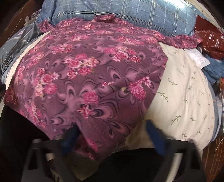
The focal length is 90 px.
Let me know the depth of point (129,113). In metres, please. approx. 0.108m
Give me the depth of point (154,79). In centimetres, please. approx. 13.1cm
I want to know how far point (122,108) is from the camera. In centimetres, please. approx. 10.8cm
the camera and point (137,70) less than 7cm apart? no
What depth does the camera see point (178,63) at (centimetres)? approx. 19.0cm
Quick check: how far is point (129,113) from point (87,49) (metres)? approx. 0.138m
